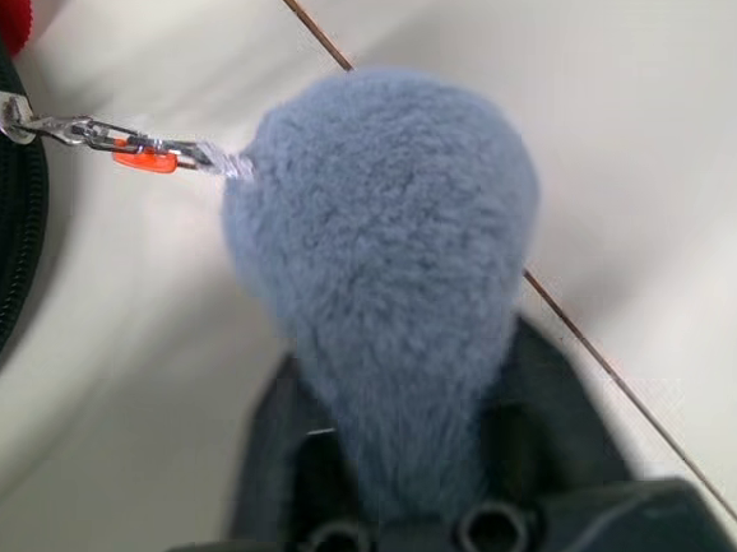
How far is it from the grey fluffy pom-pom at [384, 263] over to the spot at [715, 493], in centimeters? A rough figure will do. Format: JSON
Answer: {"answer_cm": 14}
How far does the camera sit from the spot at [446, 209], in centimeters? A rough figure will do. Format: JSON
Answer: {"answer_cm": 7}
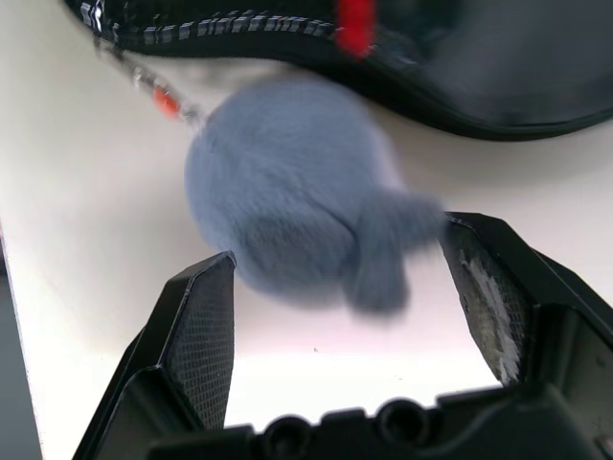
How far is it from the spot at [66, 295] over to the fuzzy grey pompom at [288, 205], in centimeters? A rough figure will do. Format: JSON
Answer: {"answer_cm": 14}
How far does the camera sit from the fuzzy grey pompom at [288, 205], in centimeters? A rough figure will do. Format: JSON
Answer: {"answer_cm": 10}
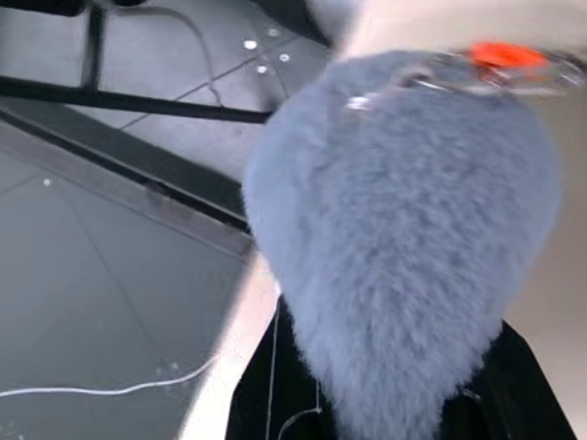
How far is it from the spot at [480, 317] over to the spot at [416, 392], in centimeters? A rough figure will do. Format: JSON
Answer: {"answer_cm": 1}
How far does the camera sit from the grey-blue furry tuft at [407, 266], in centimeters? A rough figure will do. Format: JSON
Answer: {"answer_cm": 6}
